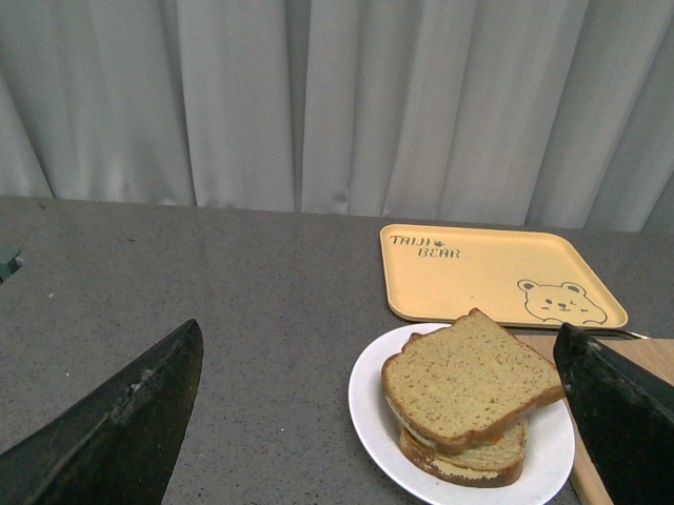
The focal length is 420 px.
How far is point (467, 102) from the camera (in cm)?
63.8
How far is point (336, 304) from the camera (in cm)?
54.2
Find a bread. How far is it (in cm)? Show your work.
Pixel: (459, 384)
Opposite edges: (438, 330), (499, 432)
Size in the image = √((499 − 438)² + (432 − 330)²) = 119 px
Real size ≈ 10.9 cm
Depth = focal length × real size ÷ size in the image = 420 × 10.9 ÷ 119 = 38.5 cm
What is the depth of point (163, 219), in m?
0.71
